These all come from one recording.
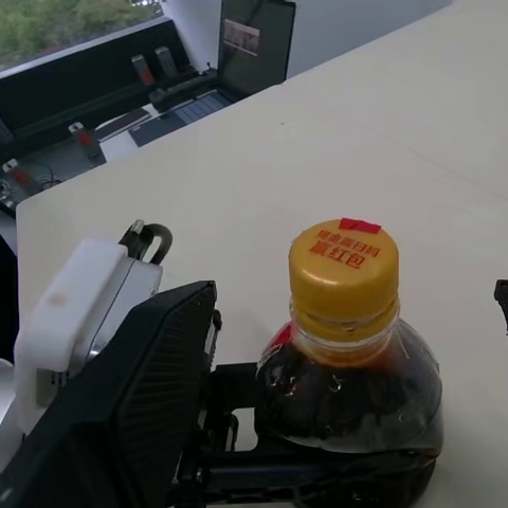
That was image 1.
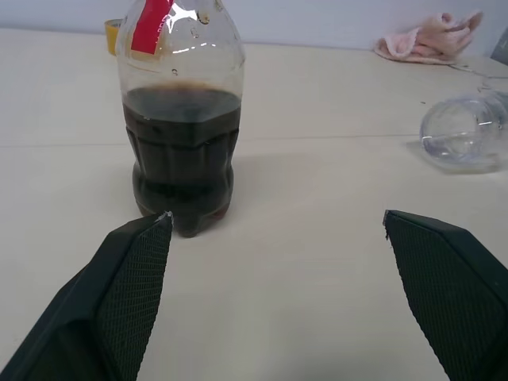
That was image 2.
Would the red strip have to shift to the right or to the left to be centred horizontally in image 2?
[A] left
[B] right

[B]

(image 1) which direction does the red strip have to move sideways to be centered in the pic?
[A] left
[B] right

[A]

